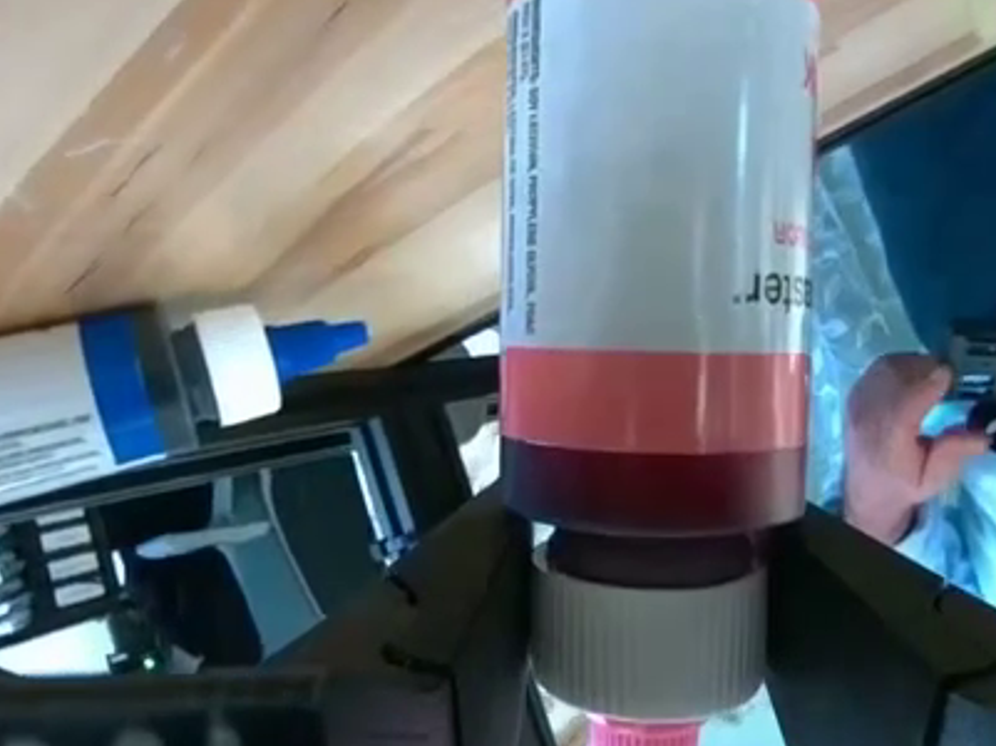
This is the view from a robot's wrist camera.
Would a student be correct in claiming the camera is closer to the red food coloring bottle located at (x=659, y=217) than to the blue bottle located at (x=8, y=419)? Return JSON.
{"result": "yes"}

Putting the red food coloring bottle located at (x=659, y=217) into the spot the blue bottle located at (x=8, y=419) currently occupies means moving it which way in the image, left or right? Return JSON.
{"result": "left"}

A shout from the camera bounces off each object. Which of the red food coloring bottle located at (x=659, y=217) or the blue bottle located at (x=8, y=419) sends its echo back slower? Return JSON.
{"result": "the blue bottle"}

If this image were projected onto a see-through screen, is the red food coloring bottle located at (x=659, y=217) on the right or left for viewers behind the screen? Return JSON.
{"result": "left"}

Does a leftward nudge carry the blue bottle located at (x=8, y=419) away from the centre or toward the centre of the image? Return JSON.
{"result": "away from the centre"}

